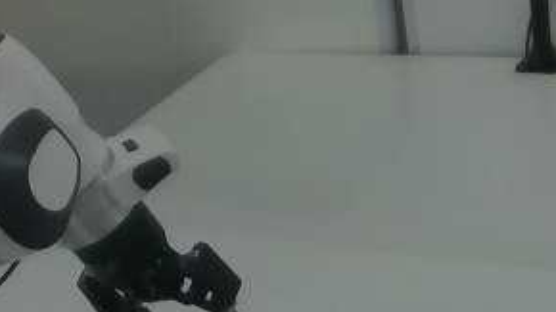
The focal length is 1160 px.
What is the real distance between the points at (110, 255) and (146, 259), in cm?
3.3
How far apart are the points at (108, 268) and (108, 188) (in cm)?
8.0
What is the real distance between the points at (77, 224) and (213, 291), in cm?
13.8
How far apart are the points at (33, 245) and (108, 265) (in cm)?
14.0
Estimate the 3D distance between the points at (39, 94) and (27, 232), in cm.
12.0
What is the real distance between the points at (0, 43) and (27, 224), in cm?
14.8
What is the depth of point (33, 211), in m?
0.842
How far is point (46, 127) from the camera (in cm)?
87.0
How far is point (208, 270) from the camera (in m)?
1.011
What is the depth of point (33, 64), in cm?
90.1
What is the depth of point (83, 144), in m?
0.936
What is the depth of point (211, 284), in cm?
101.4
